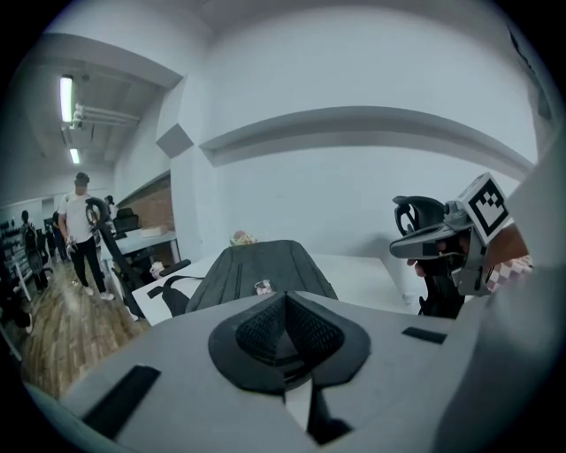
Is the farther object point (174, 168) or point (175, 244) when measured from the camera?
point (175, 244)

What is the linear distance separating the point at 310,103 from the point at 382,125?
16.57 inches

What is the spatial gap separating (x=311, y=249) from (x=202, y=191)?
884 mm

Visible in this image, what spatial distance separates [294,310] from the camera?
93mm

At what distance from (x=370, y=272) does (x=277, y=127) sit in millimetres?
893

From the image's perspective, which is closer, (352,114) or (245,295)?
(245,295)

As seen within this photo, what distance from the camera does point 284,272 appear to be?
363 millimetres

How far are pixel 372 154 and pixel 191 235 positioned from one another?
4.405ft

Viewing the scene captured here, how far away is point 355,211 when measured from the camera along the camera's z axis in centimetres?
69.5

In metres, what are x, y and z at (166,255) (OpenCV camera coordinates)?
(-1.520, 0.375, 1.374)

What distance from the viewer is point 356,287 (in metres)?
0.355

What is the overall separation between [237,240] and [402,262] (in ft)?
3.143

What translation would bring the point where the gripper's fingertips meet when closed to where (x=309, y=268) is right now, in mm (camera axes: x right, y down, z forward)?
(61, 66, 252)

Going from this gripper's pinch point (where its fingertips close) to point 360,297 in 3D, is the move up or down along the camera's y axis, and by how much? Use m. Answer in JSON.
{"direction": "down", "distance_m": 0.143}

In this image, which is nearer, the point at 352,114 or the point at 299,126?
the point at 352,114

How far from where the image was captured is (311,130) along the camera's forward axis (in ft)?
2.230

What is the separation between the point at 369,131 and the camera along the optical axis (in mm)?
575

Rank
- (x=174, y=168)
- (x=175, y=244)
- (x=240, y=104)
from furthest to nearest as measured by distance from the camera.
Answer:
(x=175, y=244), (x=174, y=168), (x=240, y=104)

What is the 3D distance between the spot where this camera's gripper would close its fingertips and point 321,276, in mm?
250

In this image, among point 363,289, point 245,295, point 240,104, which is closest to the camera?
point 245,295

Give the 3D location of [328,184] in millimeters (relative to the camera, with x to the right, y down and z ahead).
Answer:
(250, -238, 719)

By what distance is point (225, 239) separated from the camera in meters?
1.065

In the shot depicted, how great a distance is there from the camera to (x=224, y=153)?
911mm

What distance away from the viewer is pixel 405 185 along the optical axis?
0.567 m

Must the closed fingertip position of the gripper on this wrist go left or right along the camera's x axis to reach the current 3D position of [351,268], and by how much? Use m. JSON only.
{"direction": "right", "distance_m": 0.249}

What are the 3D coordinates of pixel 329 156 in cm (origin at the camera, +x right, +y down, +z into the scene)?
(25.4, -39.7, 68.3)

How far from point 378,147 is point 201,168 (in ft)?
3.829
